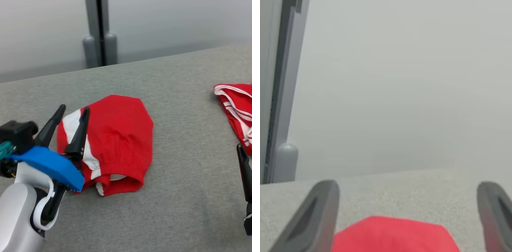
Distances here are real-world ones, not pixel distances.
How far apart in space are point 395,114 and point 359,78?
11.4cm

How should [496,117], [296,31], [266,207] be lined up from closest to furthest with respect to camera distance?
1. [266,207]
2. [296,31]
3. [496,117]

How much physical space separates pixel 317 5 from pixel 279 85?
0.455 ft

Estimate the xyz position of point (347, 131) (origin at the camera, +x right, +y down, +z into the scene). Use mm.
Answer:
(-72, 13, 705)

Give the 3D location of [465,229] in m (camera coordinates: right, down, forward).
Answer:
(0.084, 0.110, 0.371)

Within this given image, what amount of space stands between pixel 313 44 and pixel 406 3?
0.17 metres

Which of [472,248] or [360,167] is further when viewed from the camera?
[360,167]

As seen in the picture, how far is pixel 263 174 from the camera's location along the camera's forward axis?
2.203ft

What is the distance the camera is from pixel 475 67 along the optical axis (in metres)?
0.76

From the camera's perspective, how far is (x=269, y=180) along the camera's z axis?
68.0 cm

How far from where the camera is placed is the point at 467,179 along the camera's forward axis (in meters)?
0.49

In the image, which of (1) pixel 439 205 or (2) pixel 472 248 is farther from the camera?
(1) pixel 439 205

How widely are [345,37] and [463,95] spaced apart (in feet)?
0.97

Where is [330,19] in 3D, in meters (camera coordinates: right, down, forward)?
(-0.083, -0.160, 0.588)

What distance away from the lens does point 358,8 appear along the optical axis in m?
0.60

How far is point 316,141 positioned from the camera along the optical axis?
689mm

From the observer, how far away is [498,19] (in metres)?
0.72

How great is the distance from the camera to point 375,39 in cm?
63.5

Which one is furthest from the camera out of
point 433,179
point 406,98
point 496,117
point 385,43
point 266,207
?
point 496,117

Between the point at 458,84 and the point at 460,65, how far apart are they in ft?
0.14

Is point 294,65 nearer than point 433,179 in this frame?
No

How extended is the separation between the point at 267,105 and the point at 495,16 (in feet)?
1.48

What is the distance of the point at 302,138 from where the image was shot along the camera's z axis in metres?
0.67
